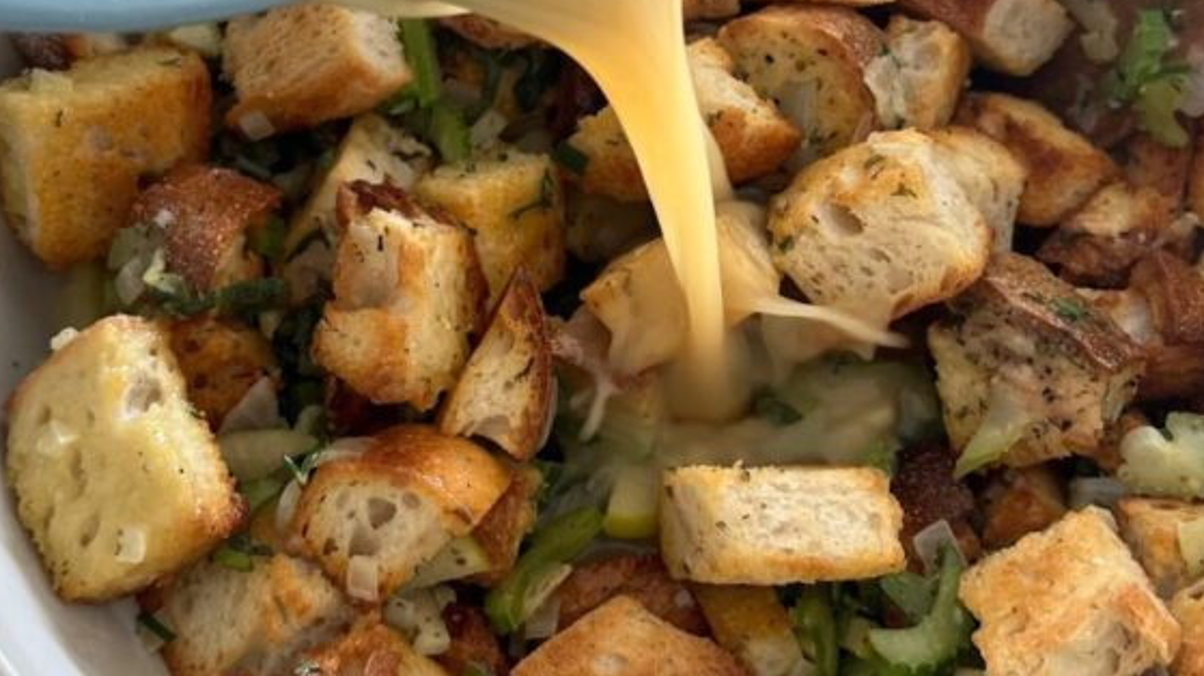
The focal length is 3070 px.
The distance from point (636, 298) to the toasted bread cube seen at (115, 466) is 7.9 cm.
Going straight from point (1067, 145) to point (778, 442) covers 6.4 cm.
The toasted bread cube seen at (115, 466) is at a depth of 40.5 cm.
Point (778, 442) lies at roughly 44.7 cm from the camera.
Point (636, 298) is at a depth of 43.6 cm.
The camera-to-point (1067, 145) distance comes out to 46.2 cm.
